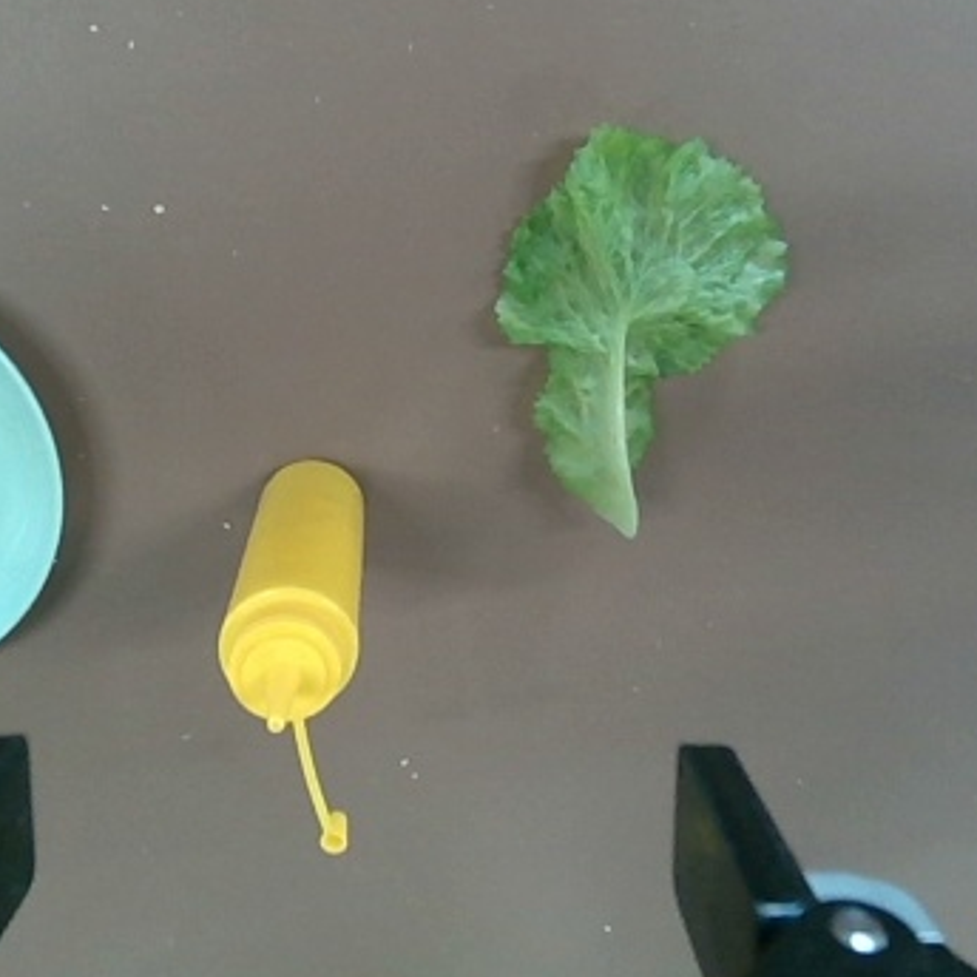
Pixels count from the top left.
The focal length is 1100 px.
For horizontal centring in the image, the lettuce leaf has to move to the left.
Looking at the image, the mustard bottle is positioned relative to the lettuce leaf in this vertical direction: down.
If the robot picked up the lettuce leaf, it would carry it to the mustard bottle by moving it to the left in the frame.
